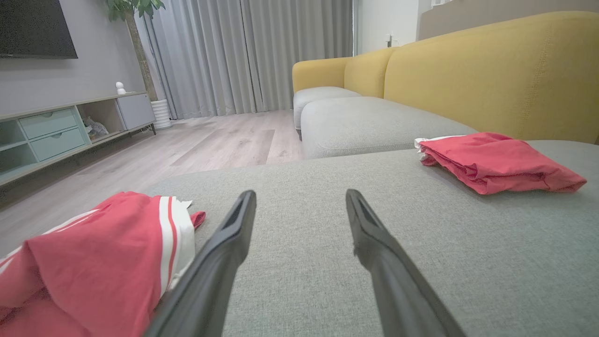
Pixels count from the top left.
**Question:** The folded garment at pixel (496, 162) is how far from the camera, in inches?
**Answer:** 11.6

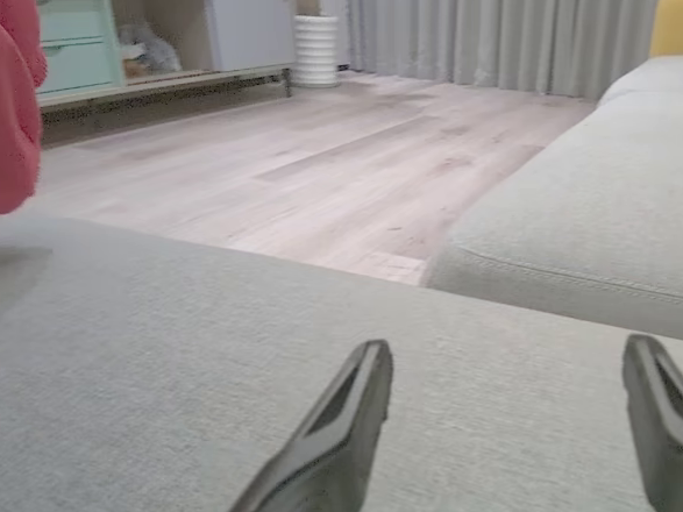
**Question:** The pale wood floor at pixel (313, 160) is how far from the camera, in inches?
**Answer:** 81.8

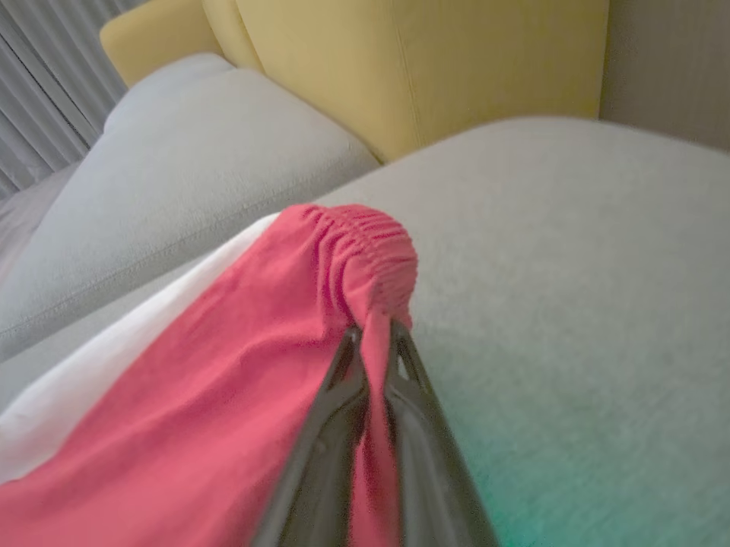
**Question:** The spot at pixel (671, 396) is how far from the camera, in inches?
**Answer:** 4.8

